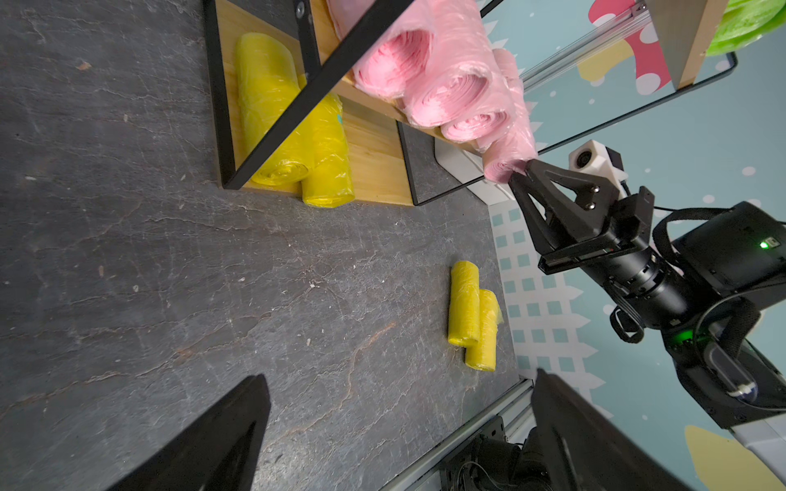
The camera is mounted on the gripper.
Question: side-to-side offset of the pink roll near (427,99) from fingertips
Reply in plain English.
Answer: The lateral shift required before the jaws line up with the pink roll near (427,99) is 2.1 cm to the right.

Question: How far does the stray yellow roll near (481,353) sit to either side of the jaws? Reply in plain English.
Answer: Seen from the wrist camera, the stray yellow roll near (481,353) is offset from the fingertips by 14.1 cm to the right.

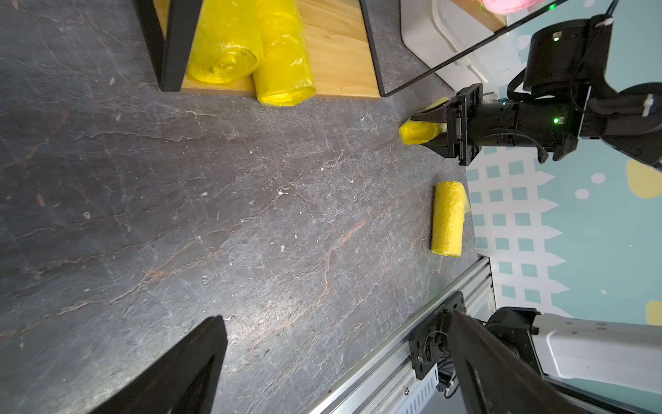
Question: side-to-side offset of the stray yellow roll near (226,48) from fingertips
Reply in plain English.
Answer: The lateral shift required before the jaws line up with the stray yellow roll near (226,48) is 7.6 cm to the left.

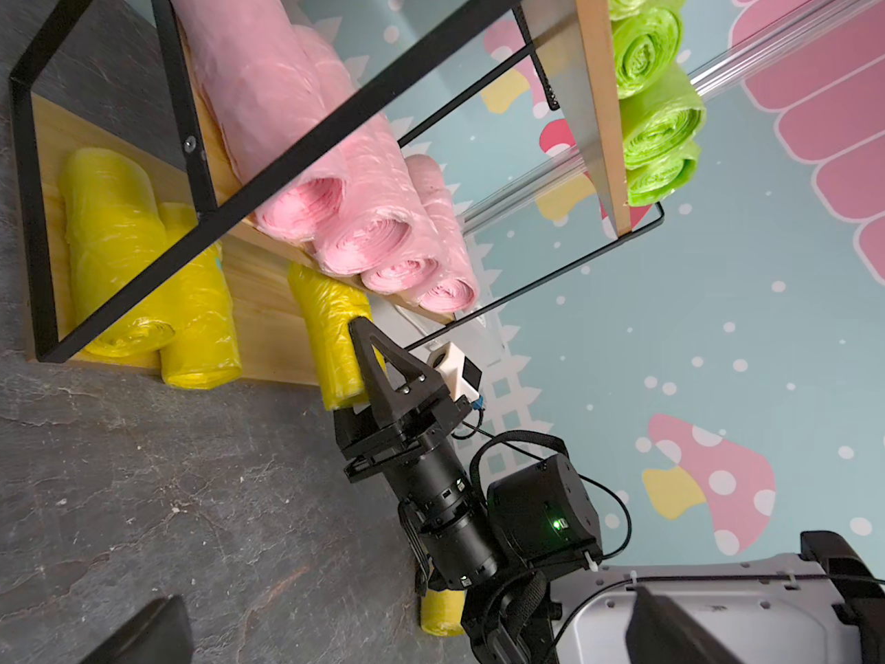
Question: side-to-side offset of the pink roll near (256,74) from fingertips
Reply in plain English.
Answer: The lateral shift required before the jaws line up with the pink roll near (256,74) is 6.4 cm to the left.

